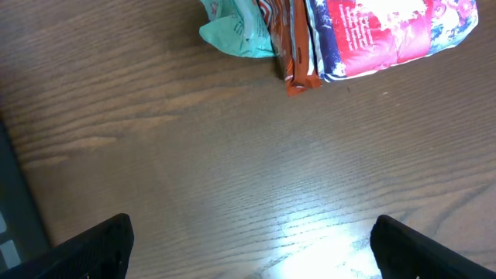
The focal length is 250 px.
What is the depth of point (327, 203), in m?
0.271
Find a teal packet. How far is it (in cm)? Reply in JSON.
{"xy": [235, 32], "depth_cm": 22.0}
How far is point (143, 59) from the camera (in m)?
0.271
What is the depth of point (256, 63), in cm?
26.5
